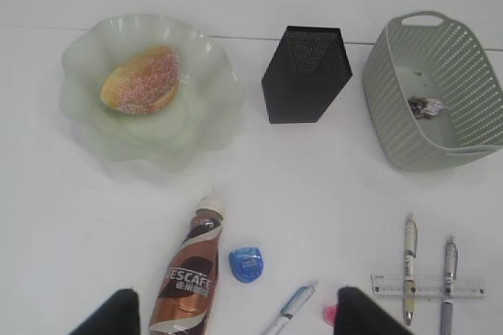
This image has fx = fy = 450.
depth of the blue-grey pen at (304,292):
53.5 centimetres.
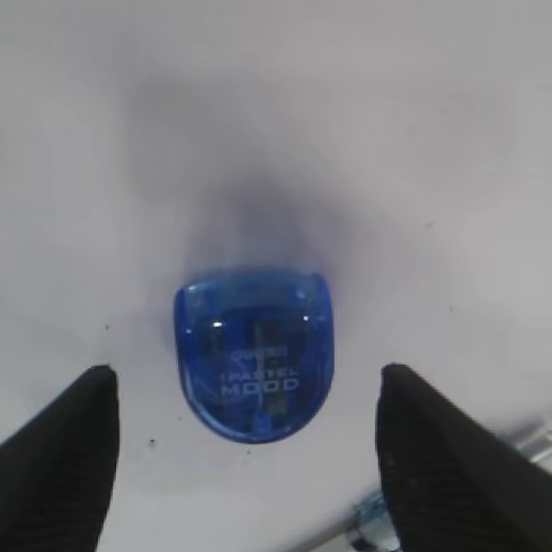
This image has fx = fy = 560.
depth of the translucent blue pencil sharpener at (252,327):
12.3 centimetres.
